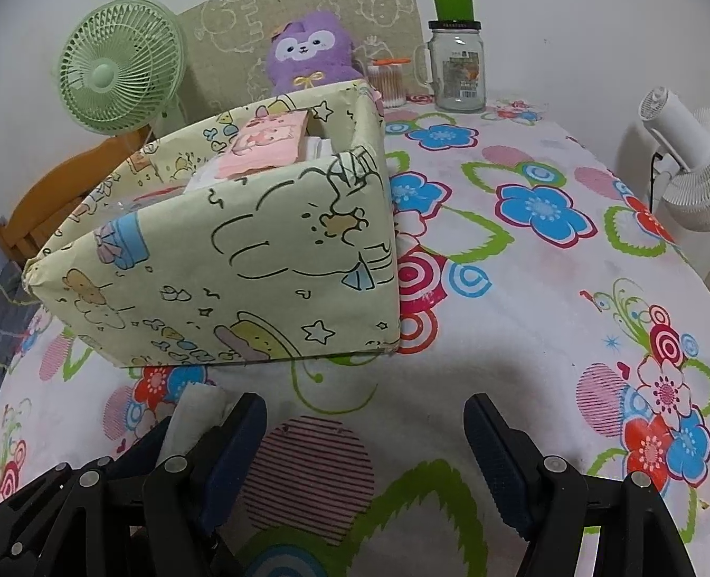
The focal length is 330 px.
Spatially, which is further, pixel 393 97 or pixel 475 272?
pixel 393 97

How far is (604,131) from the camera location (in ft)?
1.568

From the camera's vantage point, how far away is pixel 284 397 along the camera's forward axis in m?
0.146

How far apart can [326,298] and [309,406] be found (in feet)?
0.178

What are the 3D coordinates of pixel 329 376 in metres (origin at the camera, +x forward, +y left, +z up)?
(0.151, 0.012, -0.042)

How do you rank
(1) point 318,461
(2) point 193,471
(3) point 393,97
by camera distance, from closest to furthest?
(2) point 193,471
(1) point 318,461
(3) point 393,97

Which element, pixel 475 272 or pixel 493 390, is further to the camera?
pixel 475 272

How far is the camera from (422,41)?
430 mm

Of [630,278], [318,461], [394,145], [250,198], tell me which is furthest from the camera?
[394,145]

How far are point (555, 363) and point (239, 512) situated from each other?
160 millimetres

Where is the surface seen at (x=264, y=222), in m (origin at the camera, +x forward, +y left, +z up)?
(0.096, 0.028, 0.021)

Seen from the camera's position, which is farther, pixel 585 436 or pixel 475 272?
pixel 475 272

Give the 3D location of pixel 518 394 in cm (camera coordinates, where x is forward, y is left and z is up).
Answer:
(12.5, -7.2, -4.6)

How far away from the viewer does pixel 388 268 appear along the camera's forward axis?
114 mm

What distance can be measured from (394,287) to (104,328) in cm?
15.1

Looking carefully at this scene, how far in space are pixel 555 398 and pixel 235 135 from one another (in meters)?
0.257

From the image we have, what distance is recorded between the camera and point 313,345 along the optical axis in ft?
0.474

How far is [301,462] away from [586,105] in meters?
0.736

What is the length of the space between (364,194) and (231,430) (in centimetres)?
8.1

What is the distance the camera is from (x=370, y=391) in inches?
5.56

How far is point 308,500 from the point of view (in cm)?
11.1

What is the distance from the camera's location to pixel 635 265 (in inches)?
6.27

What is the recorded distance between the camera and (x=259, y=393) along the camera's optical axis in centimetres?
15.1
